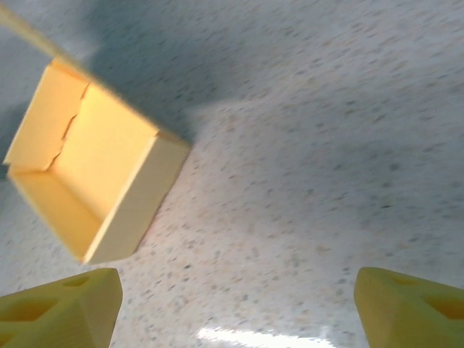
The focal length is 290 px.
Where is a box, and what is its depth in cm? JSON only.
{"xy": [94, 177], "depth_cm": 26.0}
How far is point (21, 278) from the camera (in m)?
0.30
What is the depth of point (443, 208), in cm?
14.0
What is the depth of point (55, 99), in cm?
25.6
